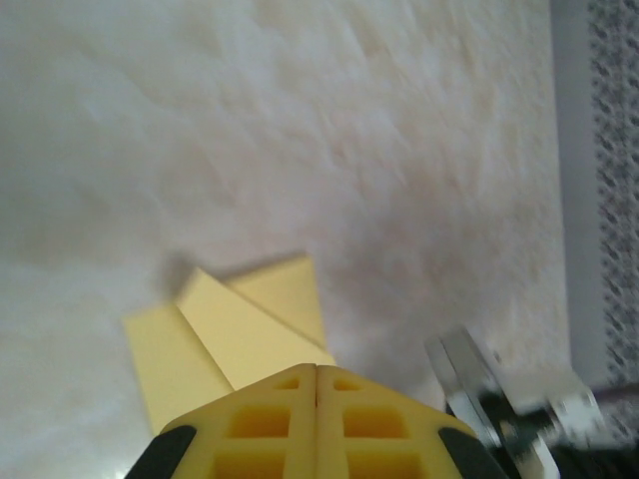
Which has the larger distance to the camera, the spot at pixel (283, 247) or the spot at pixel (601, 229)? Answer in a sentence. -> That would be the spot at pixel (601, 229).
What is the depth value of the spot at pixel (426, 23) (millimeters)? Tell me briefly. -> Roughly 317 millimetres.
Quick one: how much further out is the spot at pixel (450, 252) than the spot at pixel (282, 102) (millimeters)? Tell me briefly. -> About 132 millimetres.
What is the distance between the camera and the creased paper at (239, 339) (millimeters)? Tell me briefly. -> Roughly 180 millimetres from the viewpoint.
